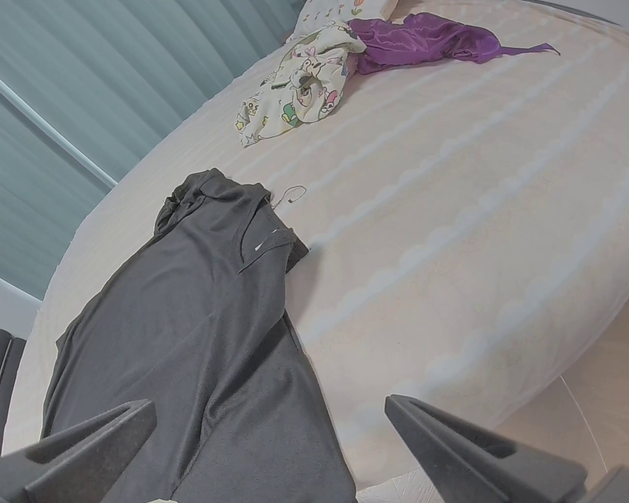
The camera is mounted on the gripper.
| farthest of the spot at (147, 194) and the spot at (141, 73) | The spot at (141, 73). |
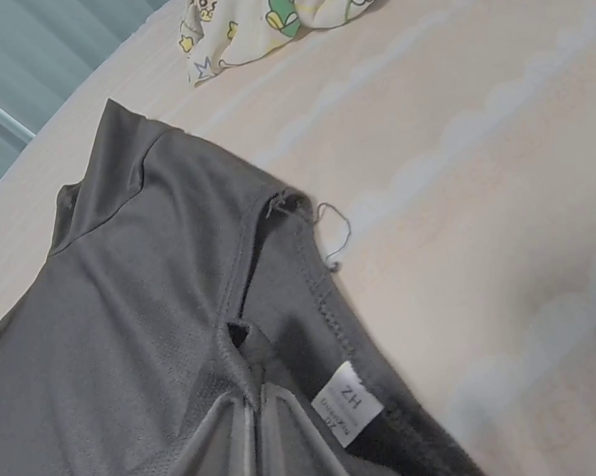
| farthest of the spot at (45, 218) and the spot at (248, 189) | The spot at (45, 218). |
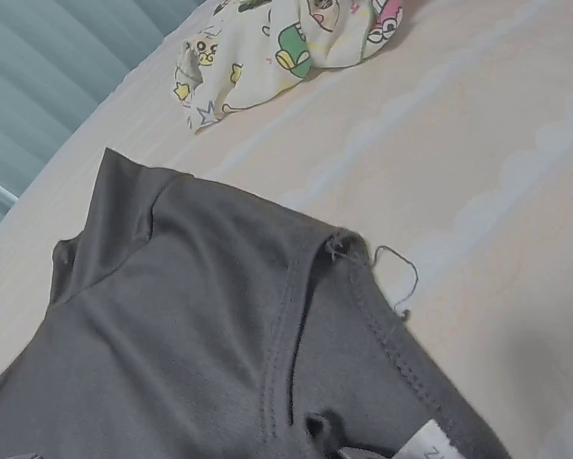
| farthest of the spot at (137, 131) and the spot at (349, 193) | The spot at (137, 131). |
